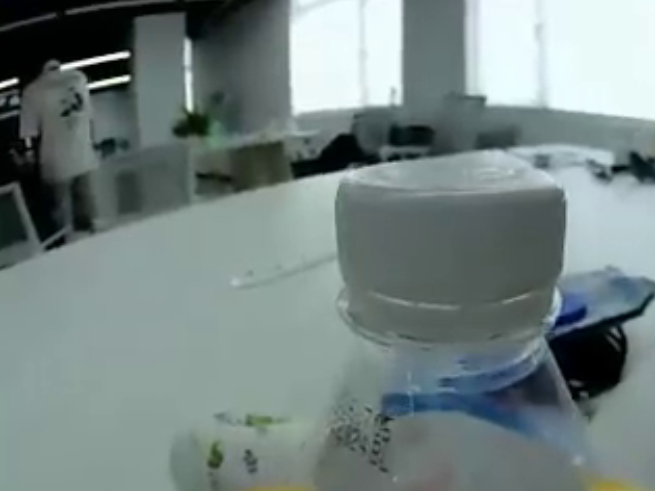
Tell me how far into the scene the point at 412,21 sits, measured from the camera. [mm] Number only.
3114

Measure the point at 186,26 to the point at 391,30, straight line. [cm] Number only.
336.5

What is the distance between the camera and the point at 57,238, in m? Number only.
2.045

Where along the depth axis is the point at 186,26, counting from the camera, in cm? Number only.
526.7

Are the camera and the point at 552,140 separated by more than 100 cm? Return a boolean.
True

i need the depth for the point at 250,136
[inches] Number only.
139.9

